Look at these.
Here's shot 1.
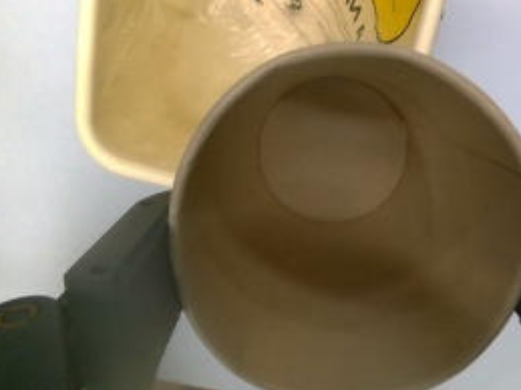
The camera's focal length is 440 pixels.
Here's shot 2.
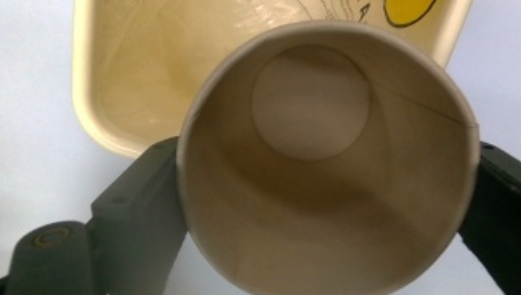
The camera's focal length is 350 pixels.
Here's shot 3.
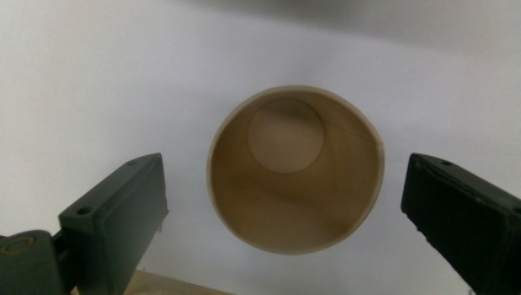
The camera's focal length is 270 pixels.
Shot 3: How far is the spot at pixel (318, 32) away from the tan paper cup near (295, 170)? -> The segment joining the spot at pixel (318, 32) and the tan paper cup near (295, 170) has a length of 92 millimeters.
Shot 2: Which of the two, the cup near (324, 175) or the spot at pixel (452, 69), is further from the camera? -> In terms of distance to the camera, between the cup near (324, 175) and the spot at pixel (452, 69) the larger belongs to the spot at pixel (452, 69).
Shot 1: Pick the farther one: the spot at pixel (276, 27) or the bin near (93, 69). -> As for the spot at pixel (276, 27) and the bin near (93, 69), the farther away is the spot at pixel (276, 27).
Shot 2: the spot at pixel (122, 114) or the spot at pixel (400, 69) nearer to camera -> Checking the spot at pixel (122, 114) against the spot at pixel (400, 69), the one with less depth is the spot at pixel (400, 69).
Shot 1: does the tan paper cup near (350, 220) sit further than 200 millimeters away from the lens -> no
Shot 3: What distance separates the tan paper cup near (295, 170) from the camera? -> The distance from the camera to the tan paper cup near (295, 170) is 190 millimeters.
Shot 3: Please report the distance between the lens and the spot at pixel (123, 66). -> In camera coordinates, the spot at pixel (123, 66) has a depth of 179 millimeters.
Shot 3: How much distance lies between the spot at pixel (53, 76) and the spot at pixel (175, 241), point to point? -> The spot at pixel (53, 76) and the spot at pixel (175, 241) sit about 148 millimeters from each other.
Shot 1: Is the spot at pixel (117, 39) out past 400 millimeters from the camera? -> no
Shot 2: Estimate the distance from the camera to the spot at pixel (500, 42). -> From where the picture was taken, the spot at pixel (500, 42) is about 266 millimeters away.
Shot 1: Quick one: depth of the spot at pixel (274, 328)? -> From the lens, the spot at pixel (274, 328) is about 91 millimeters away.
